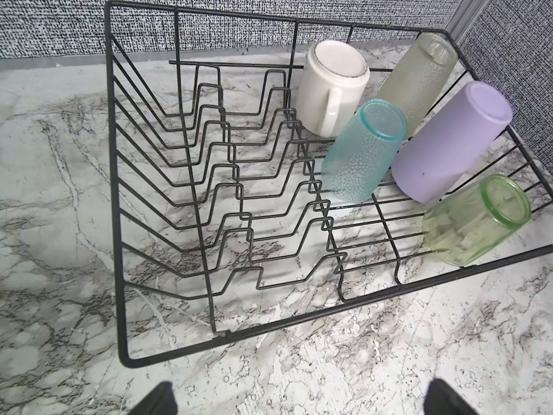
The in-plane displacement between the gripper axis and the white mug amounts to 5.1 cm to the right and 9.2 cm up.
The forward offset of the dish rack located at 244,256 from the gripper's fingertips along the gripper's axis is 23.0 cm.
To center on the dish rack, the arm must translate left.
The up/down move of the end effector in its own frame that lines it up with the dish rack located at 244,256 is 8.8 cm down.
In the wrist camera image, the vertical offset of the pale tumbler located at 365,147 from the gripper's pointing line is 2.4 cm up.
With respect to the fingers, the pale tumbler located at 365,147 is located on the right.
